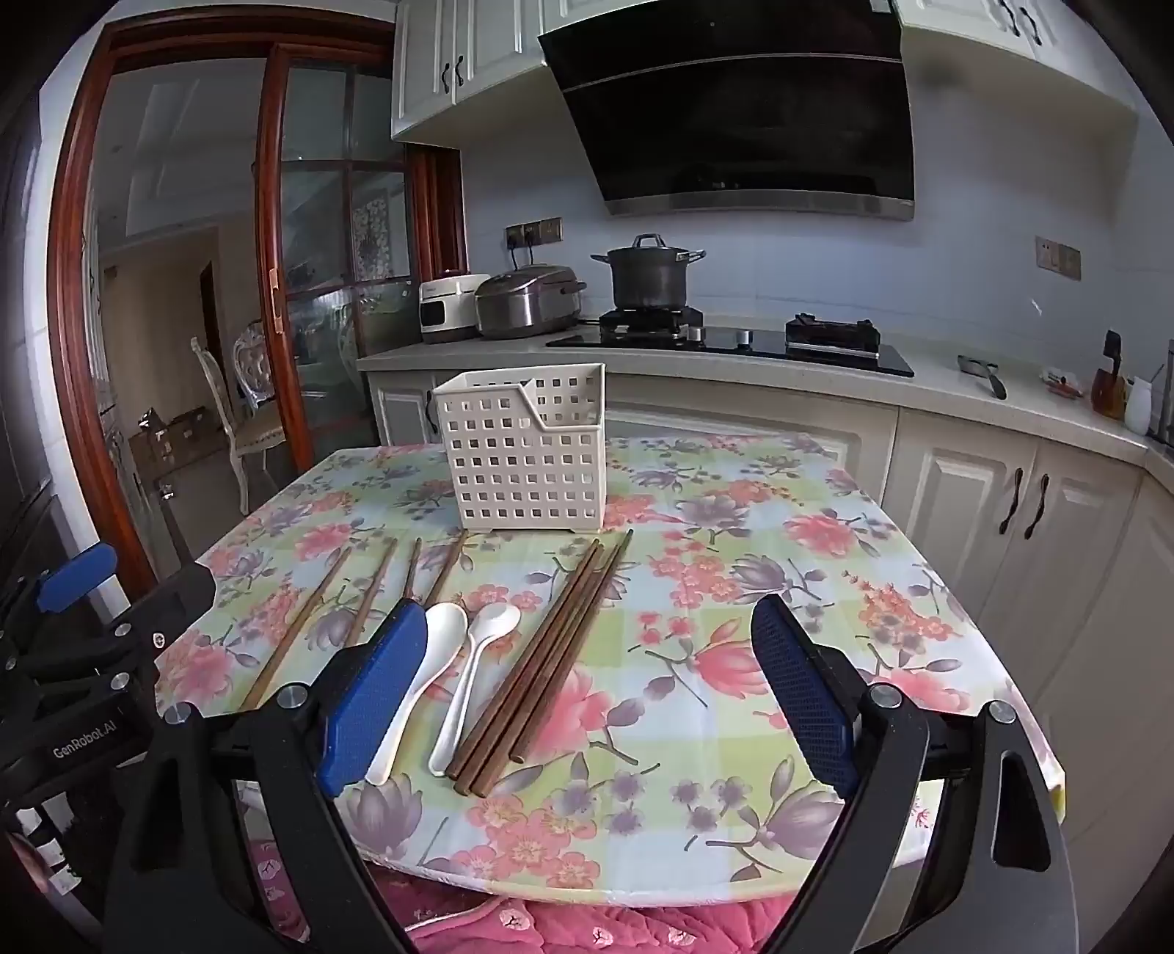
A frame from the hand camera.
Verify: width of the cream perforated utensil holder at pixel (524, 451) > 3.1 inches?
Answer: Yep
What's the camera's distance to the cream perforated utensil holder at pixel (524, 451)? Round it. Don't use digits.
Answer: Sixteen inches
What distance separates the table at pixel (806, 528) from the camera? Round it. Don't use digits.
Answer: Sixteen inches
